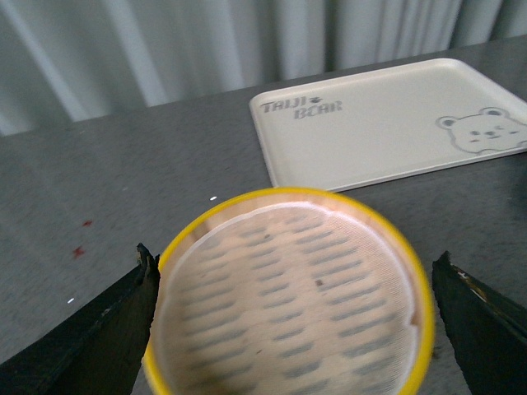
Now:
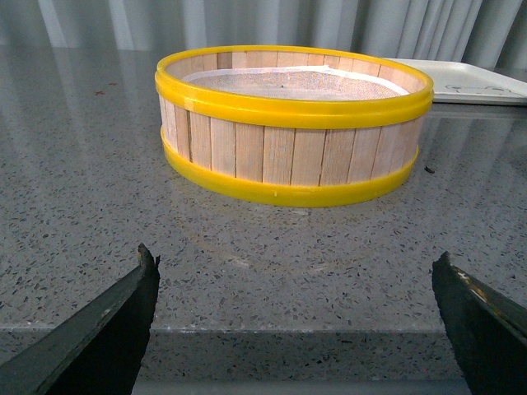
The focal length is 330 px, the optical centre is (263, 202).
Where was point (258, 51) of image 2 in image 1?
[232, 204]
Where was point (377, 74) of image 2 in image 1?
[368, 223]
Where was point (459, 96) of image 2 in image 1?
[455, 158]
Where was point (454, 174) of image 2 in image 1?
hidden
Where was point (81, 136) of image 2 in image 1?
hidden
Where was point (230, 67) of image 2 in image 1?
[207, 230]
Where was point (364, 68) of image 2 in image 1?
[352, 213]
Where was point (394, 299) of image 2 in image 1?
out of view
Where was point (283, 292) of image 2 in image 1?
out of view
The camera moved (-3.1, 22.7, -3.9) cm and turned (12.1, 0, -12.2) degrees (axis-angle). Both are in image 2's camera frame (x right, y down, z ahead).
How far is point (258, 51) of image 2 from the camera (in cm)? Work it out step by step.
Match in image 1: (232, 204)
Lens distortion: small
With the camera's turn undone = (232, 204) rotated by (-12.1, 0, 12.2) degrees = (224, 267)
Parallax in y = 267 - 51 = 216 px
Pixels from centre = 267 - 202 = 65 px
Depth = (focal length × move down - pixels from centre × move ahead) / parallax = (330 × 22.7 - 65 × (-3.9)) / 216 = (7491 - (-253.5)) / 216 = 7744.5 / 216 = 35.9 cm
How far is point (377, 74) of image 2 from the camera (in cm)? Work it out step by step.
Match in image 1: (368, 223)
Lens distortion: small
With the camera's turn undone = (368, 223) rotated by (-12.1, 0, 12.2) degrees = (358, 318)
Parallax in y = 318 - 74 = 244 px
Pixels from centre = 318 - 202 = 116 px
Depth = (focal length × move down - pixels from centre × move ahead) / parallax = (330 × 22.7 - 116 × (-3.9)) / 244 = (7491 - (-452.4)) / 244 = 7943.4 / 244 = 32.6 cm
